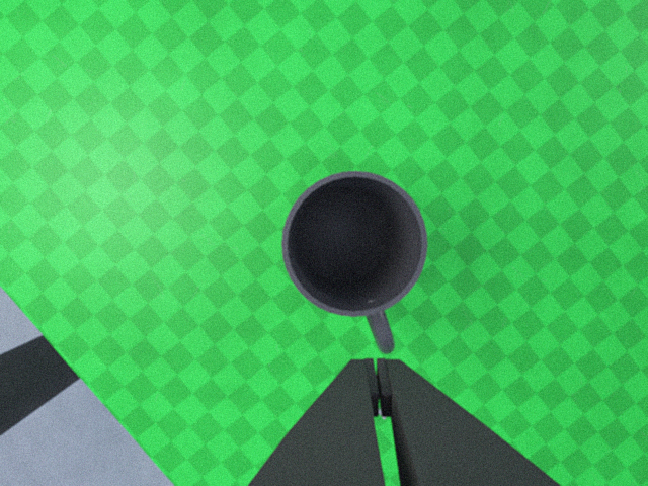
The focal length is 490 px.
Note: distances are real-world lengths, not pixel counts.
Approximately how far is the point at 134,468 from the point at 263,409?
0.91m

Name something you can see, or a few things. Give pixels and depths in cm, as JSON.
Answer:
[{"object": "mug", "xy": [355, 247], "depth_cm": 35.7}]

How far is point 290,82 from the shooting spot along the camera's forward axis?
35.2 cm

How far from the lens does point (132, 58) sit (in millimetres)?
349

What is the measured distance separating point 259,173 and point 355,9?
0.446ft

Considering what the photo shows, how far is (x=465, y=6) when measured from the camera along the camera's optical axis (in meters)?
0.35

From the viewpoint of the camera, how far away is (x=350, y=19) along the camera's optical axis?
349mm

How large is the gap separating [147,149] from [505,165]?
262 millimetres

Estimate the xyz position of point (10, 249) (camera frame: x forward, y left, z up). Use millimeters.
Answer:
(357, 229, -5)

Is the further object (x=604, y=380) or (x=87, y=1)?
(x=604, y=380)

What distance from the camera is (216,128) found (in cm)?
35.3

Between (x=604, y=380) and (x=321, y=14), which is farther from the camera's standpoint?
(x=604, y=380)

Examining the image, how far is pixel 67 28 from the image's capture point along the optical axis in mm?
346

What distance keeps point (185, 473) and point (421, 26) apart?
375mm

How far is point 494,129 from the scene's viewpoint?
35.7 centimetres

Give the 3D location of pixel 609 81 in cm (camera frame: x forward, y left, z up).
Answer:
(35.6, -20.8, 11.8)

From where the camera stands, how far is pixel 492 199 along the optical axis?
360mm
